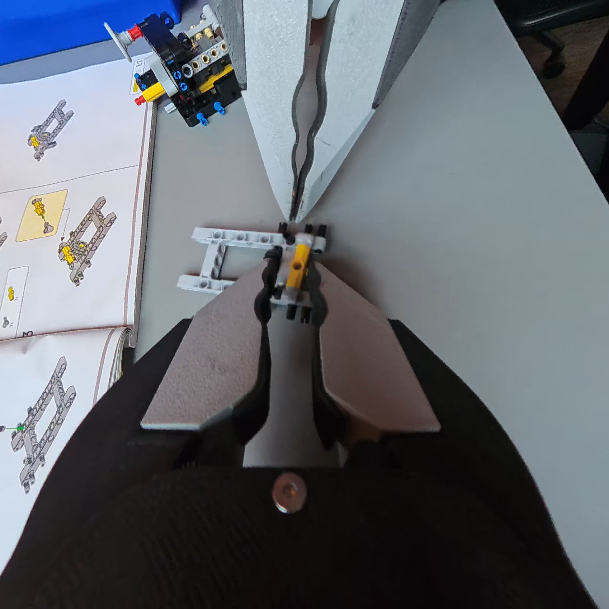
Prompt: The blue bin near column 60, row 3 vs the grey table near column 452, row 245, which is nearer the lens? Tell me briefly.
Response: The grey table.

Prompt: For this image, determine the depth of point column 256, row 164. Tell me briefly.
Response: Its depth is about 8.0 inches.

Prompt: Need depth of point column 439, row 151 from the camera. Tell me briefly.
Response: Estimated at 7.4 inches.

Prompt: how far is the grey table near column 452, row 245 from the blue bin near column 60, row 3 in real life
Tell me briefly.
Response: About 15.3 inches, straight-line.

